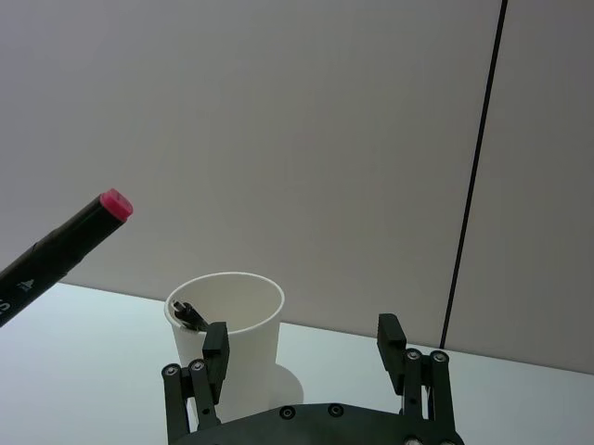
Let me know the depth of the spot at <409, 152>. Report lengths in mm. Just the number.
330
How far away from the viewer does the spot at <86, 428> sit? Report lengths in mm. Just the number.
299
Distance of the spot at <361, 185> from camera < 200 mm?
Nope.
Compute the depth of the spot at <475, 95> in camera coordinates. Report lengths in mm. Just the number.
299
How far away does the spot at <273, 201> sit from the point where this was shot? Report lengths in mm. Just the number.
387
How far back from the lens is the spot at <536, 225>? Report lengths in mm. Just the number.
322
